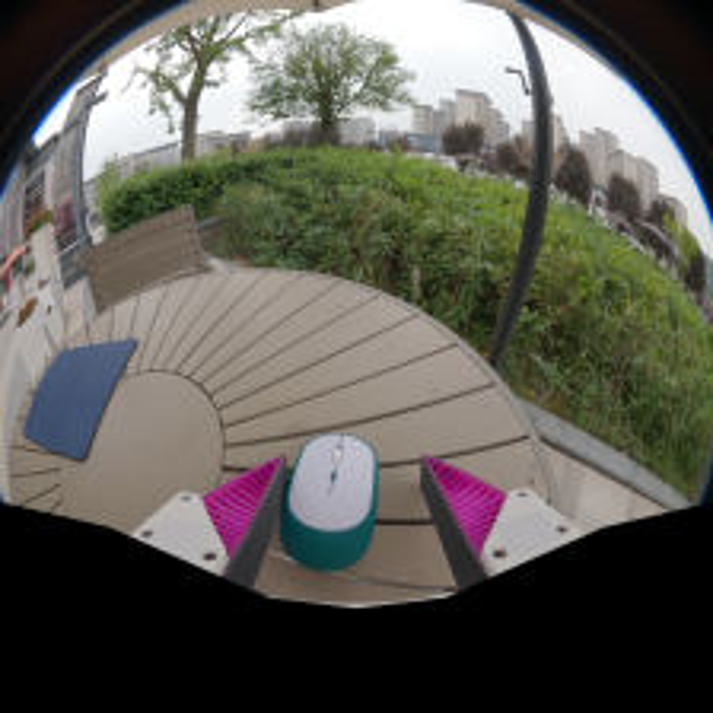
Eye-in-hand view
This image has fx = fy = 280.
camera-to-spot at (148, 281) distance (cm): 73.1
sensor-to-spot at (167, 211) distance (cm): 222.0
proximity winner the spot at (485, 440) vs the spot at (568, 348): spot at (485, 440)
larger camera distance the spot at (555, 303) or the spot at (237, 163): spot at (237, 163)
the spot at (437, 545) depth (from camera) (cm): 15.0
